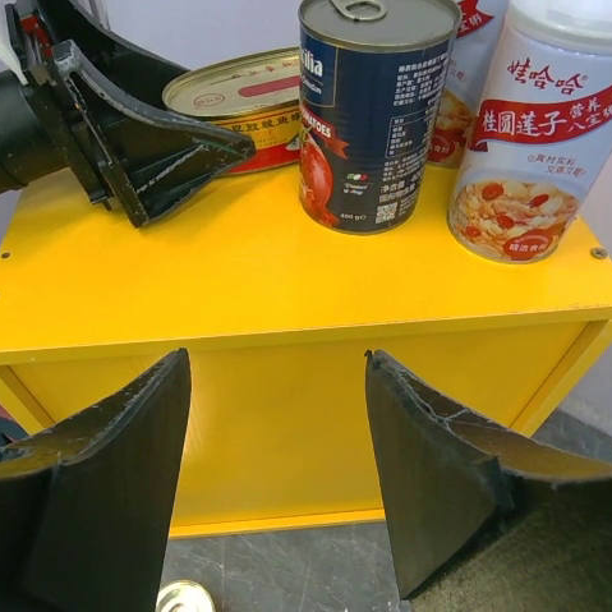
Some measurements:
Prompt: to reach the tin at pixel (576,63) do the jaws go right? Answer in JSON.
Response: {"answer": true}

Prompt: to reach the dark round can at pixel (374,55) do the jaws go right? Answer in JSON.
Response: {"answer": true}

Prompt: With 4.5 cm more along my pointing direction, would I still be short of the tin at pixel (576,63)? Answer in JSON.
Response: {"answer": true}

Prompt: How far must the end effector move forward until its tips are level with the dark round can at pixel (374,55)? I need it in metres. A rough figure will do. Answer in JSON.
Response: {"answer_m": 0.13}

